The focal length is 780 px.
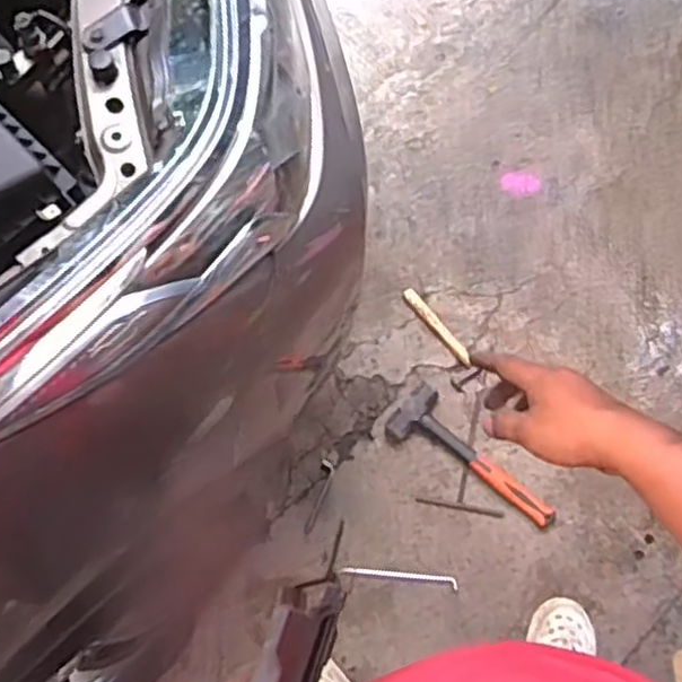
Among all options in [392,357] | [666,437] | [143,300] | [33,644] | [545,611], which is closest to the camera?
[666,437]

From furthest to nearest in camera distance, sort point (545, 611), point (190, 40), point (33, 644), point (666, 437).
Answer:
point (545, 611) → point (33, 644) → point (190, 40) → point (666, 437)

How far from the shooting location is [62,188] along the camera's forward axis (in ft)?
2.416

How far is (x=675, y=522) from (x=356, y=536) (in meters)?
1.065

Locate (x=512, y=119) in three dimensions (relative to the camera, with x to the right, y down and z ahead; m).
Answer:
(0.397, -0.514, 1.811)

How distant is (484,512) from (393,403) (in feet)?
0.944

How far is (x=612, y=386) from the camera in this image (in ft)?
5.332

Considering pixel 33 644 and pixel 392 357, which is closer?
pixel 33 644

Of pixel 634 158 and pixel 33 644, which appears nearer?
pixel 33 644

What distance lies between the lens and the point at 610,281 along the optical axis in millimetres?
1670

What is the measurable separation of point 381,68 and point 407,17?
0.535ft

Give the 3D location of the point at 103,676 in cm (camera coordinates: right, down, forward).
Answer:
(-40.8, 57.8, 134.6)

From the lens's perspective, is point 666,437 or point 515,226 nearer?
point 666,437

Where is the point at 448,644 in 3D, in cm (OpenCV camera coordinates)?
(21.0, 59.0, 149.5)

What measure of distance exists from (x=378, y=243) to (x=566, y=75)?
0.623 m

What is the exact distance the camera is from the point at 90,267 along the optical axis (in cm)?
63.6

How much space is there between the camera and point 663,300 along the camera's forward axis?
5.401 feet

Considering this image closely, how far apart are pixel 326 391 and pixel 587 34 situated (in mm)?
1071

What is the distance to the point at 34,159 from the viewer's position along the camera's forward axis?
727 millimetres

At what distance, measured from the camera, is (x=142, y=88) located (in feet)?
2.397

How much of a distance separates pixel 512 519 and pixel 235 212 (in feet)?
3.447

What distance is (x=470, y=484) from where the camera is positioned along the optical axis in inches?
61.97

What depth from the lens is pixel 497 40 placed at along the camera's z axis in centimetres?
192.5
